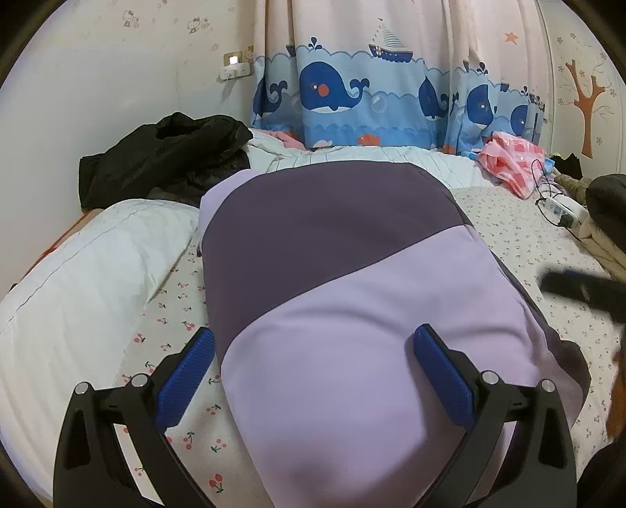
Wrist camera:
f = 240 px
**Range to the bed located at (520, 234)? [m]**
That's 0.418 m.

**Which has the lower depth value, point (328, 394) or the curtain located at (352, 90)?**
Point (328, 394) is nearer.

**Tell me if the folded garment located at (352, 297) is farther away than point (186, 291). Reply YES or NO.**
NO

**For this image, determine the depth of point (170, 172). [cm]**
Roughly 50.1 cm.

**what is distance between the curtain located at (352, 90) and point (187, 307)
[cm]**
roughly 95.0 cm

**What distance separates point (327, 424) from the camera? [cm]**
8.0 cm, roughly.

